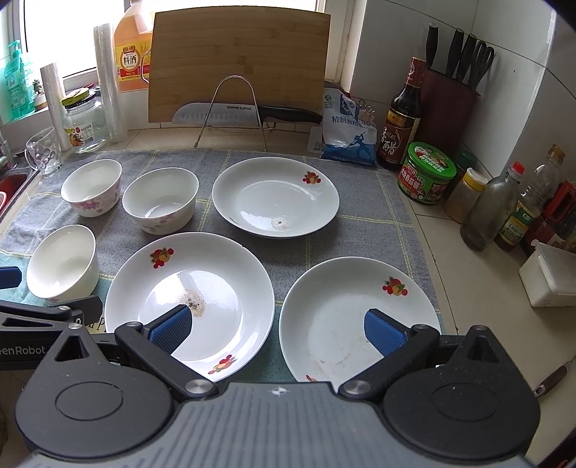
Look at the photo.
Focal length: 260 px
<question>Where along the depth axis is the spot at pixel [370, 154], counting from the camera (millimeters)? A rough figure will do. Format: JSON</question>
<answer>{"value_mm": 483}</answer>
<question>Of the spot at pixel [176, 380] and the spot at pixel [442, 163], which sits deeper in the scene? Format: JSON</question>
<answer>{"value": "spot at pixel [442, 163]"}</answer>
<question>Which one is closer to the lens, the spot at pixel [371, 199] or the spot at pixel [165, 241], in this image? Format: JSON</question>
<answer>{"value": "spot at pixel [165, 241]"}</answer>
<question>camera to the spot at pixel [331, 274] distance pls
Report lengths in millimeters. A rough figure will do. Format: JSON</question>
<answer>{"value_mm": 301}</answer>
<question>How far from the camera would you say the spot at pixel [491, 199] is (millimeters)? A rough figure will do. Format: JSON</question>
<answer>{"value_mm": 321}</answer>
